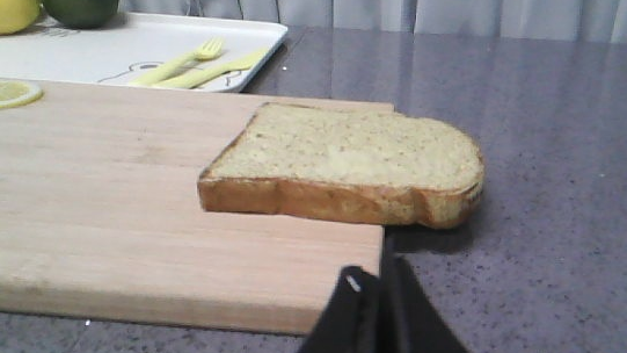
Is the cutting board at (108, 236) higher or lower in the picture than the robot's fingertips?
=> In the picture, the cutting board at (108, 236) appears higher than the robot's fingertips.
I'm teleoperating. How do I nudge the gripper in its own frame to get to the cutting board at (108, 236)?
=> You'd move 12.1 cm left, 5.7 cm down and 13.2 cm forward.
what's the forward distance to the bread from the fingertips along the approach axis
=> Something like 17.6 cm.
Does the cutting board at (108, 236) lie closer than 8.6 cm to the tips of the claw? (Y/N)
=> N
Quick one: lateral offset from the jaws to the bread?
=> 0.6 cm left, more or less.
